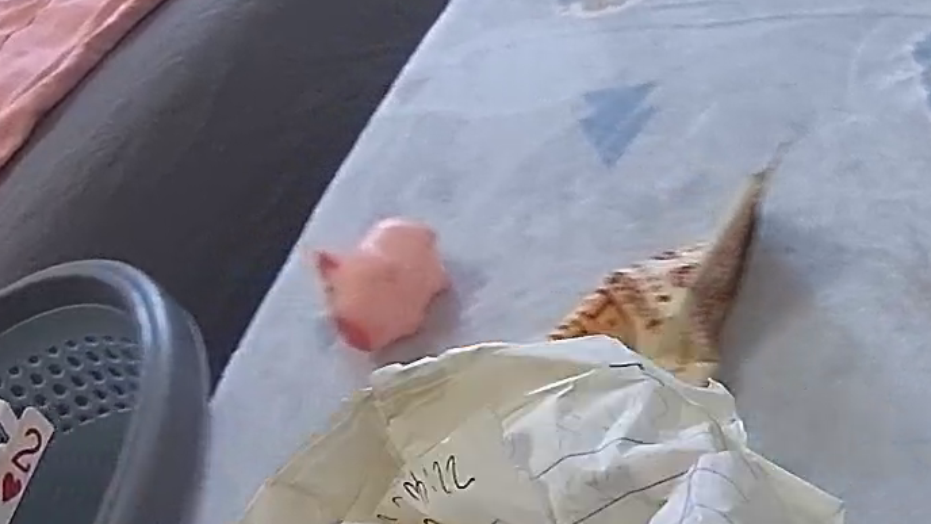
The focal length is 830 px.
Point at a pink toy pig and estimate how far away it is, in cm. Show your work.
Position in the image: (382, 289)
Endpoints: (329, 308), (438, 259)
Size in pixels = √((438 − 329)² + (308 − 259)²) = 120 px
Real size ≈ 3.8 cm
Depth = focal length × real size / size in pixels = 830 × 3.8 / 120 = 26.3 cm
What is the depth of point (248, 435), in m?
0.256
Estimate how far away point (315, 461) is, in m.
0.124
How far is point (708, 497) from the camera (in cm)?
9.4
